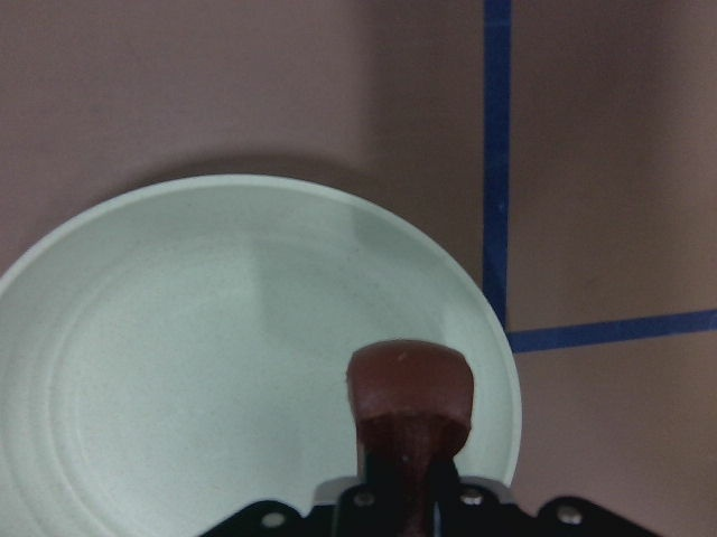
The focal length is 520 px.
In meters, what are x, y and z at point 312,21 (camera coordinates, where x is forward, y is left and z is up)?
(0.172, 0.017, 0.082)

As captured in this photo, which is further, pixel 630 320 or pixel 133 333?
pixel 630 320

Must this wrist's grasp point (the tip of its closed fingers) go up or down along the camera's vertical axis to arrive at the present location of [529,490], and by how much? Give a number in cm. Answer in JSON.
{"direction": "down", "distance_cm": 4.4}

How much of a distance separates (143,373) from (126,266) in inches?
1.69

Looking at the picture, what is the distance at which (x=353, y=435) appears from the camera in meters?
0.214

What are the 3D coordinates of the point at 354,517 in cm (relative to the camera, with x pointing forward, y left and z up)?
(10.7, 0.2, -5.2)

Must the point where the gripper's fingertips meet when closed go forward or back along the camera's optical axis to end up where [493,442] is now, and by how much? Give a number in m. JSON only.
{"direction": "forward", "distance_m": 0.043}

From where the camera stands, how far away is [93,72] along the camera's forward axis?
0.550 ft

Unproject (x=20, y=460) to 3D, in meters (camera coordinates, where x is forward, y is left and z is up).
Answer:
(0.190, 0.126, -0.071)

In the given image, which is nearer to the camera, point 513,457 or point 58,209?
point 58,209

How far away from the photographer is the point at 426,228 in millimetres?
197

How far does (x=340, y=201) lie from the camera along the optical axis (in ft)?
0.534

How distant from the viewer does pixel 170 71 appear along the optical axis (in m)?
0.170

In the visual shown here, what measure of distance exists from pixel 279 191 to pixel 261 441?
0.350 feet

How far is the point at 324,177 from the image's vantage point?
18.6cm

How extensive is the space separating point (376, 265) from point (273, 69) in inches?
3.01

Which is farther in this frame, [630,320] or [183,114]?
[630,320]

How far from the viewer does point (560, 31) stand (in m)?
0.182

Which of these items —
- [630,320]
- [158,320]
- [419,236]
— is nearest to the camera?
[419,236]

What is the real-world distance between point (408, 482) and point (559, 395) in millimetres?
124

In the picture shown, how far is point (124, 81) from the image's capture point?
0.170 m

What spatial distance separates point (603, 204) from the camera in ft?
0.664

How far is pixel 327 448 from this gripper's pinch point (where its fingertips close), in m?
0.062

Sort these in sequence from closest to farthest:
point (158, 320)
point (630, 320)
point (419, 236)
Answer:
point (419, 236) < point (158, 320) < point (630, 320)

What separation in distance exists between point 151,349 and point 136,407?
26 mm

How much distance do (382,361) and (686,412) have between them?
0.179m

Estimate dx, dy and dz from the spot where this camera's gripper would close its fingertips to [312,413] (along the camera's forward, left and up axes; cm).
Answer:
(4.9, 3.3, 0.0)
